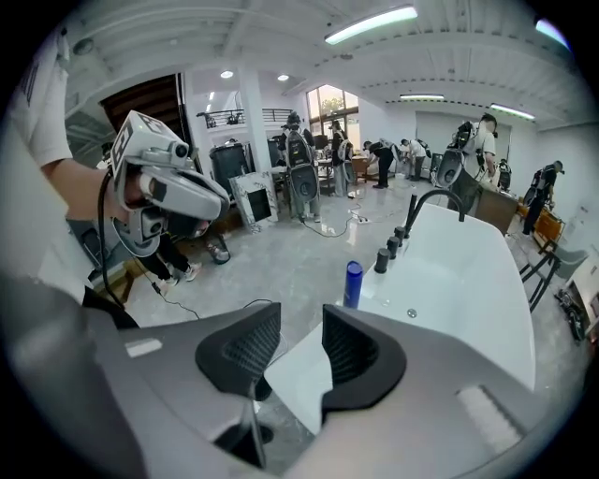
estimated depth of the spot at pixel <250, 302> (meters) ... 1.07
line length the spot at pixel <327, 160> to the spot at pixel <257, 207> (meters) ... 1.93
the spot at pixel <257, 207> camera range (meters) ... 1.95
